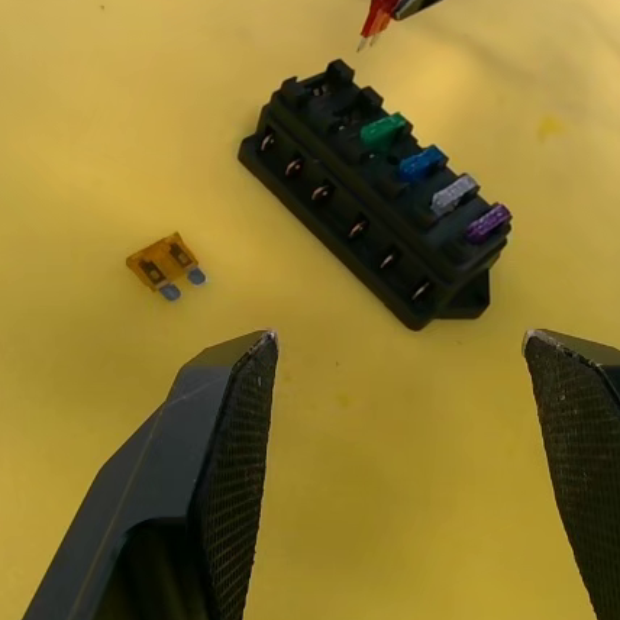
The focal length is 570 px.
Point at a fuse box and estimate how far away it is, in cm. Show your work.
Position in the image: (378, 203)
Opposite edges: (276, 91), (488, 301)
Span in pixels = sqrt((488 - 276)**2 + (301 - 91)**2) = 298 px
True span ~ 10.8 cm
Depth = focal length * true span / span in pixels = 570 * 10.8 / 298 = 20.7 cm
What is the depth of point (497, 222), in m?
0.193
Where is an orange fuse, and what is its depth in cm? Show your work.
Position in the image: (165, 265)
Opposite edges: (143, 283), (193, 252)
Span in pixels = sqrt((193 - 143)**2 + (283 - 252)**2) = 59 px
True span ~ 1.9 cm
Depth = focal length * true span / span in pixels = 570 * 1.9 / 59 = 18.4 cm
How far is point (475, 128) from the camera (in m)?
0.276
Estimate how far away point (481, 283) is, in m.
0.209
